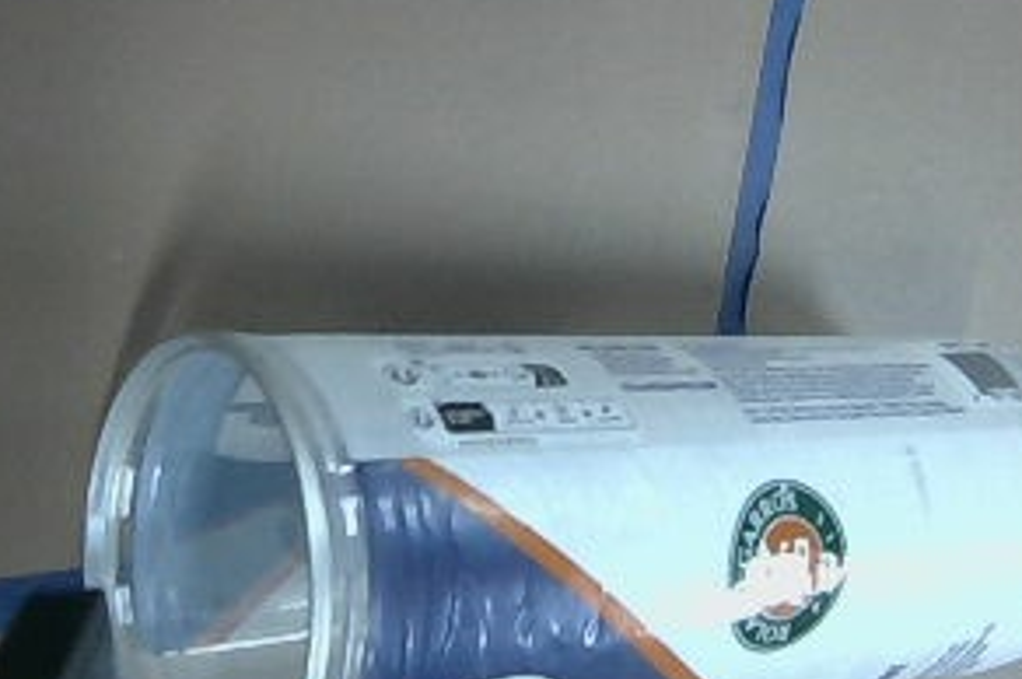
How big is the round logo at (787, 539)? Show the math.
Real size: about 2.9 cm
Edge pixels: (787, 481), (787, 645)
Size in pixels = 645 - 481 = 164 px
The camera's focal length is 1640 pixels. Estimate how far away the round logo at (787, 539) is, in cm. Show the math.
Distance from the camera = focal length * real size / size in pixels = 1640 * 2.9 / 164 = 29.0 cm
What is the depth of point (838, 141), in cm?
38.4
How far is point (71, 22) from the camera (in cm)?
26.7
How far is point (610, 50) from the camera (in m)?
0.336
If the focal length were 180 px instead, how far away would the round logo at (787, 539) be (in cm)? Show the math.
Distance from the camera = focal length * real size / size in pixels = 180 * 2.9 / 164 = 3.2 cm
